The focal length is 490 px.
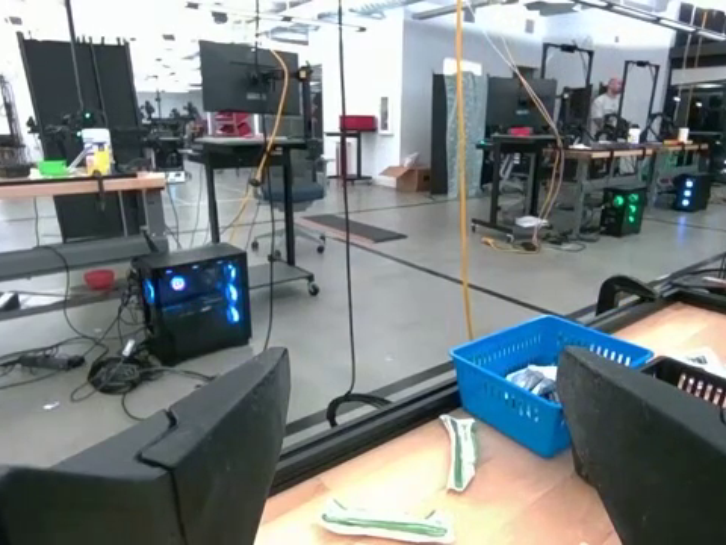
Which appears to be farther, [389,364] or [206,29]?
[206,29]

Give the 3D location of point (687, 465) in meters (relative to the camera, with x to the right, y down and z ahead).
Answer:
(0.045, 0.027, 0.066)

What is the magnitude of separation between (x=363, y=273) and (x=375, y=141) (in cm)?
269.3

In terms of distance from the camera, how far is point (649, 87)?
13.719ft

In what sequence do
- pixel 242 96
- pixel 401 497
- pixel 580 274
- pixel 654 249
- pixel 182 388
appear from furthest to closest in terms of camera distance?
1. pixel 654 249
2. pixel 580 274
3. pixel 242 96
4. pixel 182 388
5. pixel 401 497

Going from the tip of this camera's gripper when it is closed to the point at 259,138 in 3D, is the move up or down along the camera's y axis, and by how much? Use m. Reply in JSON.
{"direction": "up", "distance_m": 0.637}

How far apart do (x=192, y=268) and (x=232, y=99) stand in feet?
2.506

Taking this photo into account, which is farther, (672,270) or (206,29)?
(206,29)

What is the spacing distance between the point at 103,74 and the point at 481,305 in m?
2.176

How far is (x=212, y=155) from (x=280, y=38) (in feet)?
8.945

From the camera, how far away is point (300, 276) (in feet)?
8.264

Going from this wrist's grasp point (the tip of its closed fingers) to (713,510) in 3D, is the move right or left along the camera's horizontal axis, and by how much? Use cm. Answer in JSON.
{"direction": "right", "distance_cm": 3.2}

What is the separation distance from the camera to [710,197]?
3.955 meters

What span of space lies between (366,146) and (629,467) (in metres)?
5.334

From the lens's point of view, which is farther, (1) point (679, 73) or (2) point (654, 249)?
(1) point (679, 73)

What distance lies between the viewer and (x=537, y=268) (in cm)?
276.3

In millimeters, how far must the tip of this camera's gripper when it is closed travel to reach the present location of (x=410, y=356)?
1826

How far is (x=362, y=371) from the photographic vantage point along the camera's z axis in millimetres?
1794

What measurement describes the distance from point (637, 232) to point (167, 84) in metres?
3.755

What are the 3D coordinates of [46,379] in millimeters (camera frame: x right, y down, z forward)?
(-1168, 394, 1819)

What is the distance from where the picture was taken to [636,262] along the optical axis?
284.2 centimetres

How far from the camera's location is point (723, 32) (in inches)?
156.35

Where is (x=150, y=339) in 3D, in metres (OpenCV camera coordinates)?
(-0.824, 0.262, 1.915)

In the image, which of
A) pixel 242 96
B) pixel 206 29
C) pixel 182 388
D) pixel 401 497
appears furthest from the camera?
pixel 206 29

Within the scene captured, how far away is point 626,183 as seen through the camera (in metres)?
3.417

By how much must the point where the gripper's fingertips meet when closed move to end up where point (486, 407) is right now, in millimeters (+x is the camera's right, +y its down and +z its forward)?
(88, 90, 286)

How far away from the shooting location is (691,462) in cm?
6.5
